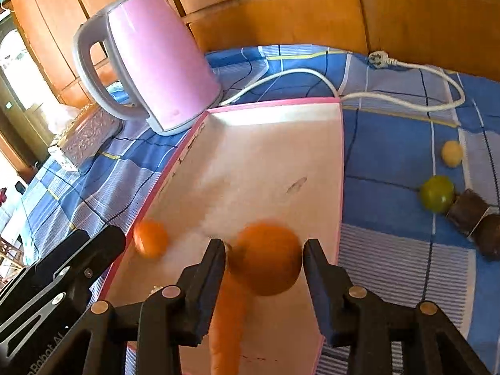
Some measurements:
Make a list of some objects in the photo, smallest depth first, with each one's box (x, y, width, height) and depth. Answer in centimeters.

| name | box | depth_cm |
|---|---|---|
| green lime | [420, 175, 35, 38] | 16.5 |
| small yellow fruit | [441, 140, 22, 28] | 19.3 |
| tissue box | [48, 102, 73, 70] | 42.9 |

